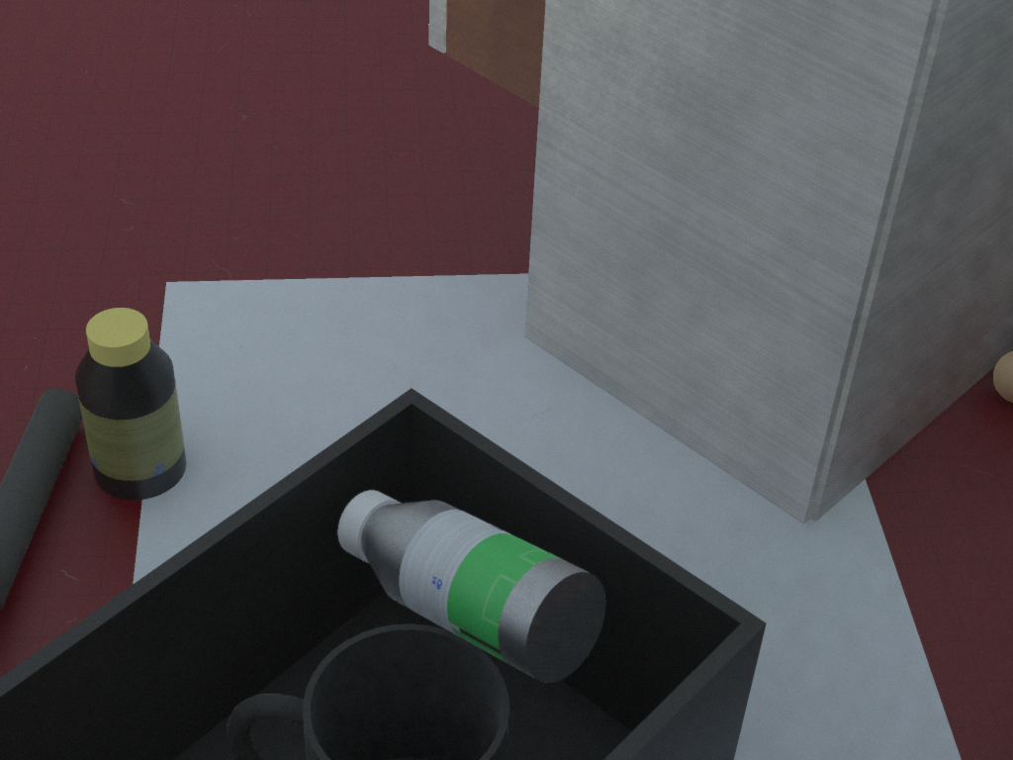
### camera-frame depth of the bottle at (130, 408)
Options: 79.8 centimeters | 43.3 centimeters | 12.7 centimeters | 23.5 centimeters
79.8 centimeters

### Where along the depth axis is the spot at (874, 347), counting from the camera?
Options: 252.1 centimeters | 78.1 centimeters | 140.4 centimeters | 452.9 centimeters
78.1 centimeters

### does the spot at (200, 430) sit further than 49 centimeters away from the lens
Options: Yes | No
Yes

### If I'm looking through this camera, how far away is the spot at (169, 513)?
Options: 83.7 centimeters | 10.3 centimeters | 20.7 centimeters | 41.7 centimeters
83.7 centimeters

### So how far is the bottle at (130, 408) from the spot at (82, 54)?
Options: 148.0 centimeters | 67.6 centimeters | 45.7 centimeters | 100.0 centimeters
45.7 centimeters

